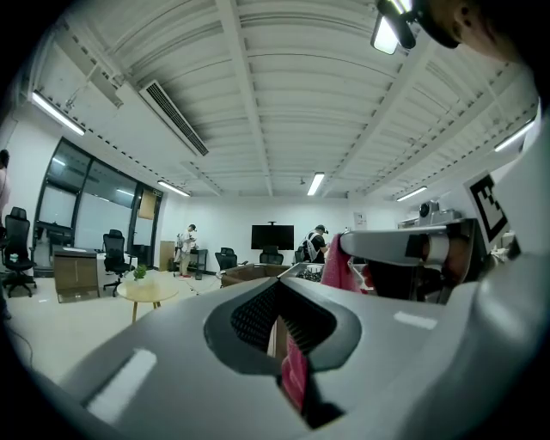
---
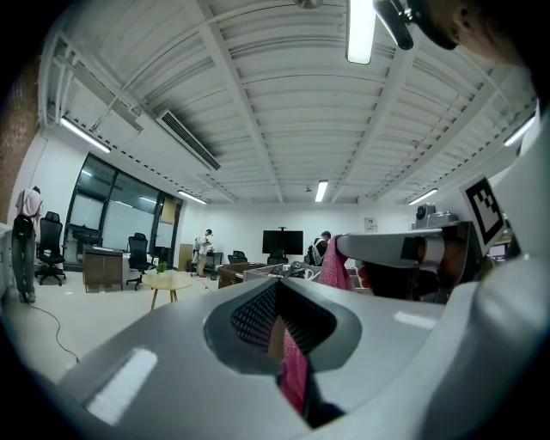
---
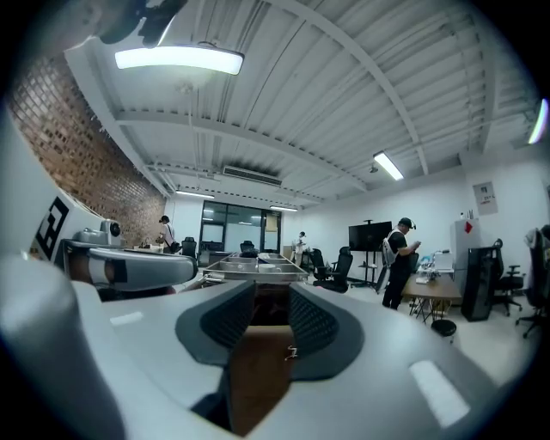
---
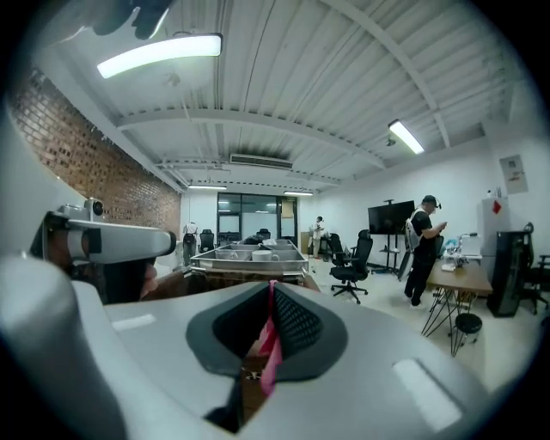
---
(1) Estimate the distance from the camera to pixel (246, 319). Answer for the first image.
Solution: Approx. 0.06 metres.
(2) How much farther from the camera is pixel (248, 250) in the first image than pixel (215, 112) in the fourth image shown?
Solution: 1.91 metres.
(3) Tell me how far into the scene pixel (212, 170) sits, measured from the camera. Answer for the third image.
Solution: Approx. 2.89 metres.
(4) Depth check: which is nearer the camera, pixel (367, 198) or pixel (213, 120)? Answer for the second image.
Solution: Pixel (213, 120).
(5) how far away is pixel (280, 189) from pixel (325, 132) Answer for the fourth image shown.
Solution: Approx. 2.64 metres.
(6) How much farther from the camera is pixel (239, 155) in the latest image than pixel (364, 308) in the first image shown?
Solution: 2.63 metres.
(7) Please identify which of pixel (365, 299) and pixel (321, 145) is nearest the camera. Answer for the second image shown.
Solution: Pixel (365, 299).
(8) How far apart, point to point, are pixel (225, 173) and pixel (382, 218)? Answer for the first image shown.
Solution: Approx. 4.93 metres.
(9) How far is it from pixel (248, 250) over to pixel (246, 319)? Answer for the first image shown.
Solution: Approx. 3.73 metres.
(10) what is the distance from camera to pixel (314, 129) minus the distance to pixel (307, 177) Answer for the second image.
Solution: Approx. -1.25 metres.
